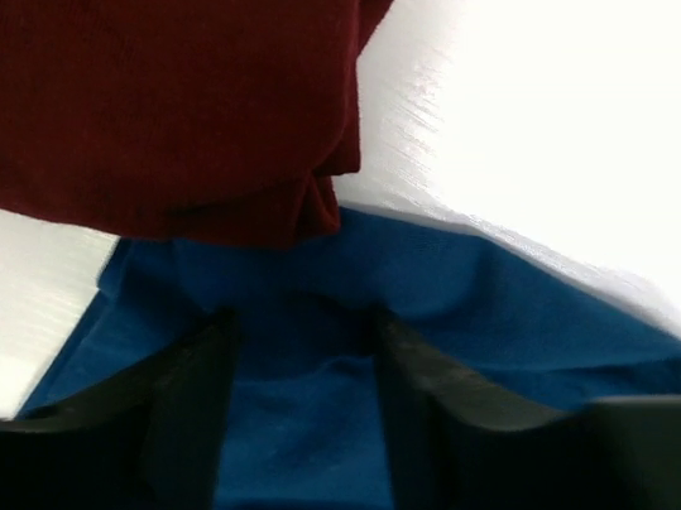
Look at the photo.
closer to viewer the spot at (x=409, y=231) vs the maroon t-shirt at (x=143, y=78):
maroon t-shirt at (x=143, y=78)
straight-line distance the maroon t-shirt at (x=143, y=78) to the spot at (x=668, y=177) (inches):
5
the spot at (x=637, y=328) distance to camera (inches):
6
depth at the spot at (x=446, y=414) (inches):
3
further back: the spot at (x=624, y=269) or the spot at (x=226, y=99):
spot at (x=624, y=269)
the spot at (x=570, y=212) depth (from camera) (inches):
6
